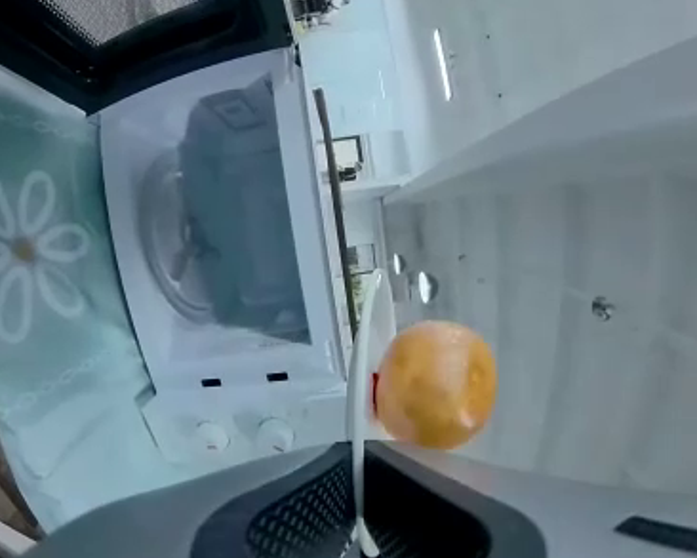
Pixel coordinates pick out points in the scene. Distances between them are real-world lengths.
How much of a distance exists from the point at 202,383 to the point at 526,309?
160.82 inches

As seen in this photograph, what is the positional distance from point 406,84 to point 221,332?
5346 mm

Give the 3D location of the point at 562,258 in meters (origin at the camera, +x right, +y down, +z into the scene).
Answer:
(2.401, -0.273, 2.788)

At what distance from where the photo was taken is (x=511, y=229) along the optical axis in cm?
363.8

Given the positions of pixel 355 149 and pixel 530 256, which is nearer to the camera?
pixel 530 256

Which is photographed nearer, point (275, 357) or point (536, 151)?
point (275, 357)

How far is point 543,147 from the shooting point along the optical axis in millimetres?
1379

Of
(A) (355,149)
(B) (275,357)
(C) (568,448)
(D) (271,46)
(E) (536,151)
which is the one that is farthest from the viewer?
(A) (355,149)

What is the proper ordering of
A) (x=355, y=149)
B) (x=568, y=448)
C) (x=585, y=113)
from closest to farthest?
(x=585, y=113) < (x=568, y=448) < (x=355, y=149)

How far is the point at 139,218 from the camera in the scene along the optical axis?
0.27 metres

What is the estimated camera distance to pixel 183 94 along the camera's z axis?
0.24 m

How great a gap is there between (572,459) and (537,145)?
351.8 centimetres

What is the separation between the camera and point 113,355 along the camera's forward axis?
0.826 feet

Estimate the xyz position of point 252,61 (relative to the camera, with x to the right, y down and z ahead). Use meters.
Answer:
(-0.088, -0.202, 0.227)

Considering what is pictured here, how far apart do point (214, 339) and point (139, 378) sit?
107 millimetres

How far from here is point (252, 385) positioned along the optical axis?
28.9 centimetres

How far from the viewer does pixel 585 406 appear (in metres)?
2.43

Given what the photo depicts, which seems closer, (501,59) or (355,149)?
(501,59)

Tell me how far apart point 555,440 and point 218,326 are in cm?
427.6

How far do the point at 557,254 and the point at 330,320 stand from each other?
354.3 cm

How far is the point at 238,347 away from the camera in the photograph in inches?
11.70

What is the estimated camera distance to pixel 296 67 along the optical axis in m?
0.23

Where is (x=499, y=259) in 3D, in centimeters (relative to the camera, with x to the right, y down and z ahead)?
(223.5, -30.7, 396.0)
